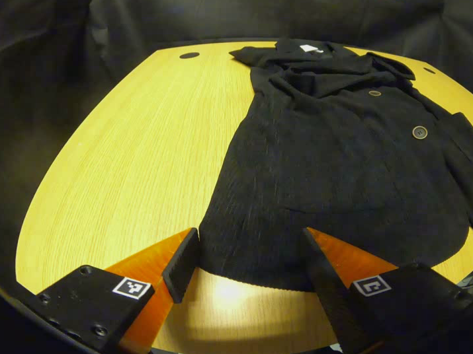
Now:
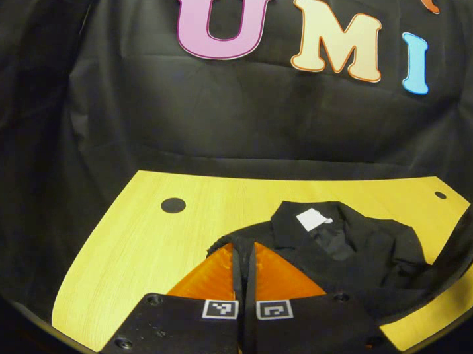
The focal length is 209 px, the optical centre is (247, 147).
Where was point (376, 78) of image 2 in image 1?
out of view
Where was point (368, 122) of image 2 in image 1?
[349, 13]
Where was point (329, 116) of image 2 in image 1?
[312, 6]
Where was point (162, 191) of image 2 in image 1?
[181, 54]
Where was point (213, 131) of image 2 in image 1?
[217, 22]
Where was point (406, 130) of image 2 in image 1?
[387, 24]
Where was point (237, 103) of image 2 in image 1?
out of view
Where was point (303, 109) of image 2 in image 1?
[289, 1]
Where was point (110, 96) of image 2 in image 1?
[126, 12]
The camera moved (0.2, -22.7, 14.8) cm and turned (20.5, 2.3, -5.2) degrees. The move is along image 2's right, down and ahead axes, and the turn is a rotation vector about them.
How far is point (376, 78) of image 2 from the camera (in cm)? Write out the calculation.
Same point in image 1: out of view, so can't triangulate
Estimated depth: about 55.9 cm
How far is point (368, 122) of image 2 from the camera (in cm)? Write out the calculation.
Same point in image 1: (349, 13)
Lens distortion: too large to triangulate
Estimated depth: about 64.2 cm
